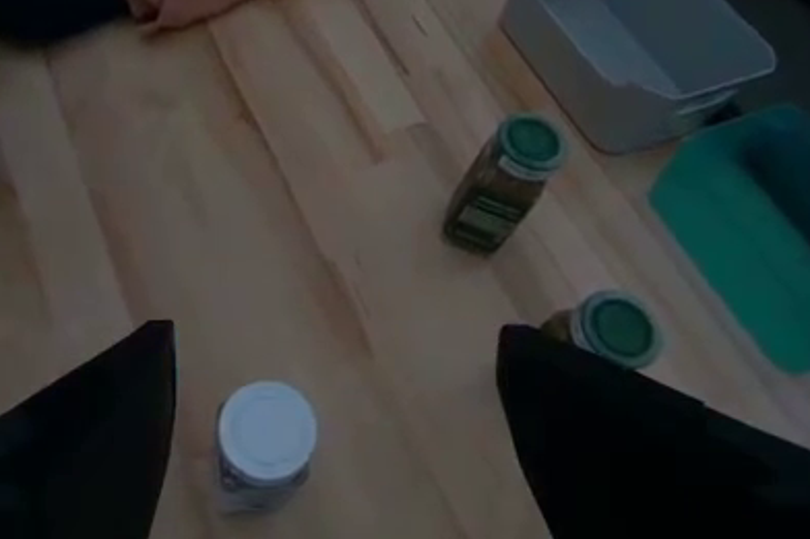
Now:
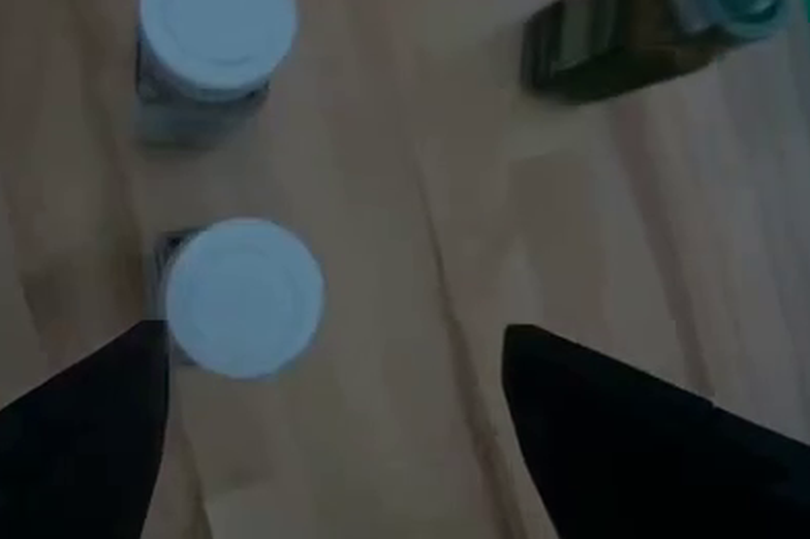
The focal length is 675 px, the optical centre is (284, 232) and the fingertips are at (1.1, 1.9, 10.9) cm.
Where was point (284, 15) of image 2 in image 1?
[308, 423]
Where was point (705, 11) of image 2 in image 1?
[597, 353]
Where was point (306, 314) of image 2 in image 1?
out of view
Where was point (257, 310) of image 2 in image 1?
out of view
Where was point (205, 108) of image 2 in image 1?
[268, 488]
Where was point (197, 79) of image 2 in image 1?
[259, 475]
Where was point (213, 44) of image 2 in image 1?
[266, 452]
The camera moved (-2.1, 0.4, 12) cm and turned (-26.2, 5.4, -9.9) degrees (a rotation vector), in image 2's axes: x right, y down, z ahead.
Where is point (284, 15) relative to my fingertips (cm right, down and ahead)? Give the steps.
Same point in image 1: (308, 423)
Lens distortion: small
Corrected for the turn = (308, 423) rotated by (26.2, -5.4, 9.9) degrees = (238, 105)
Disparity in y = 105 - 15 = 90 px
Pixels from centre = 105 - 232 = -127 px
Depth = (focal length * move down - pixels from centre * move ahead) / disparity = (675 * 0.4 - (-127) * 12) / 90 = (270 - (-1524)) / 90 = 1794 / 90 = 19.9 cm
Right of the camera = (x - centre x) * depth / focal length = (284 - 284) * 19.9 / 675 = 0.0 cm
Down from the camera = (y - centre y) * depth / focal length = (15 - 232) * 19.9 / 675 = -6.4 cm
From the fingertips = (right, down, depth) - fingertips = (0.0, -6.4, 19.9) - (1.1, 1.9, 10.9) = (-1.1, -8.3, 9.0) cm
Is that point where the fingertips would close? no
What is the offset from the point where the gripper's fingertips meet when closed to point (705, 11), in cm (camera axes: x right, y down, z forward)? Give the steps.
Same point in image 1: (597, 353)
Lens distortion: small
Corrected for the turn = (597, 353) rotated by (26.2, -5.4, 9.9) degrees = (526, 87)
Disparity in x = 526 - 705 = -179 px
Pixels from centre = 526 - 284 = 242 px
Depth = (focal length * move right - pixels from centre * move ahead) / disparity = (675 * (-2.1) - 242 * 12) / (-179) = (-1417.5 - 2904) / (-179) = -4321.5 / (-179) = 24.1 cm
Right of the camera: about 15.2 cm
Down from the camera: about -8.0 cm
From the fingertips = (right, down, depth) - fingertips = (15.2, -8.0, 24.1) - (1.1, 1.9, 10.9) = (14.1, -9.9, 13.2) cm
Is that point where the fingertips would close? no
